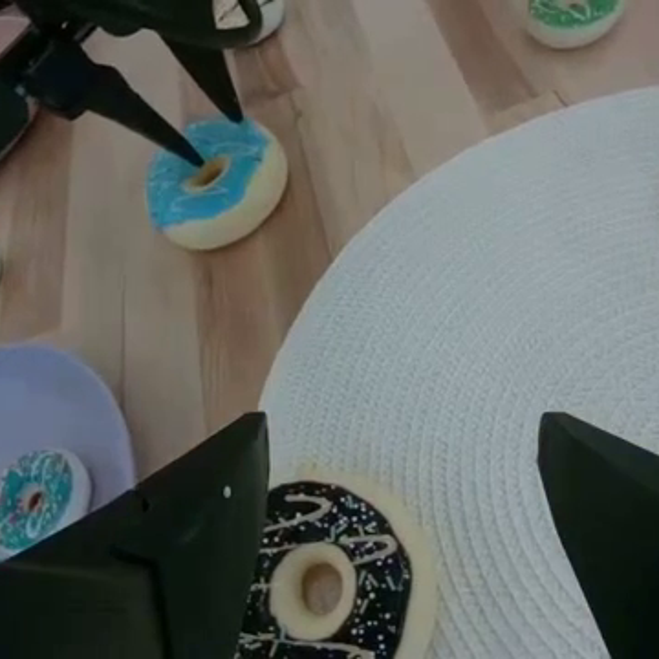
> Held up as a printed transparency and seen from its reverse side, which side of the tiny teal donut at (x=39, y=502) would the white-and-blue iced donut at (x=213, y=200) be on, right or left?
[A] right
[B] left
B
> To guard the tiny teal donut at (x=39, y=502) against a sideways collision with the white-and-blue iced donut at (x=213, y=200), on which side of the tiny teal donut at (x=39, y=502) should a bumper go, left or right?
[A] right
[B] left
A
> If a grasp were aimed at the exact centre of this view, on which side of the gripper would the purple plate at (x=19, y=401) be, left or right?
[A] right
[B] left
B
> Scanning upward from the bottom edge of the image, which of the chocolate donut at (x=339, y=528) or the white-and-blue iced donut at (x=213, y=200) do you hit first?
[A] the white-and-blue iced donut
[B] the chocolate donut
B
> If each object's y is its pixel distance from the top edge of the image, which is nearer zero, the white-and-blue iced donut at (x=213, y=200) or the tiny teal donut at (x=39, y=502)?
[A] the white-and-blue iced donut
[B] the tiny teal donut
A
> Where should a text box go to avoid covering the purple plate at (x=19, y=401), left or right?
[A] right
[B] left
A
